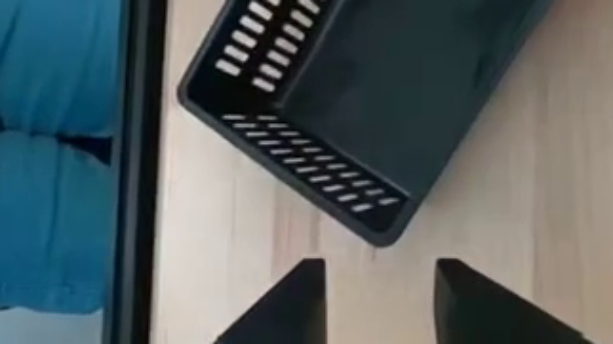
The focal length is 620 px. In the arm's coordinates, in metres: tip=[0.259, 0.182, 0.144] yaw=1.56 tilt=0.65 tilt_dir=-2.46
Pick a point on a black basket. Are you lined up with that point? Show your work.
Black basket: pixel (404, 23)
Spot straight below the gripper: (528, 275)
Error right in the picture: about -0.049 m
Error up in the picture: about 0.110 m
Picture right, in the arm's axes = (cos(yaw), sin(yaw)) = (cos(1.56), sin(1.56)) = (0.011, 1.000)
Picture up, in the arm's axes = (-sin(yaw), cos(yaw)) = (-1.000, 0.011)
Move = error right * picture right + error up * picture up = -0.049 * (0.011, 1.000) + 0.110 * (-1.000, 0.011) = (-0.111, -0.048) m
New position = tip + move = (0.259, 0.182) + (-0.111, -0.048) = (0.148, 0.134) m
Length of the move = sqrt((-0.111)^2 + (-0.048)^2) = 0.121 m
Lined up (within 0.02 m)? 0.121 >= 0.02, so no
